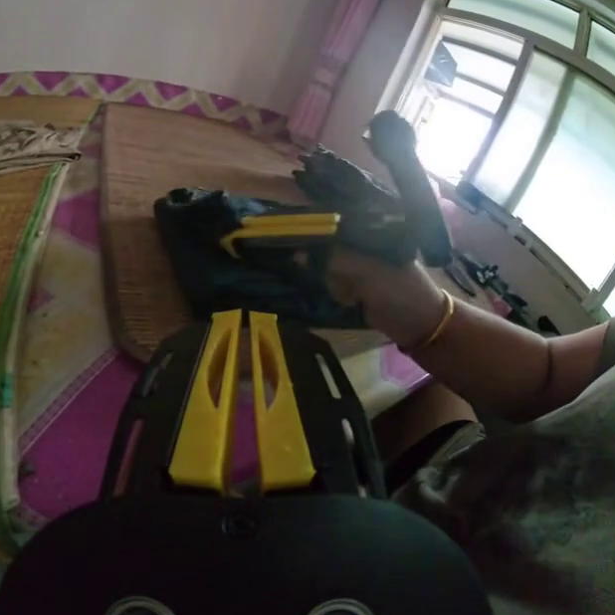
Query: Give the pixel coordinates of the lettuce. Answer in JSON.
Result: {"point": null}
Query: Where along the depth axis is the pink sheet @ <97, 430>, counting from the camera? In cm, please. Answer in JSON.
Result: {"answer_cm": 17.1}
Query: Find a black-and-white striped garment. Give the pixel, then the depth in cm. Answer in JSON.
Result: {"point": null, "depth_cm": null}
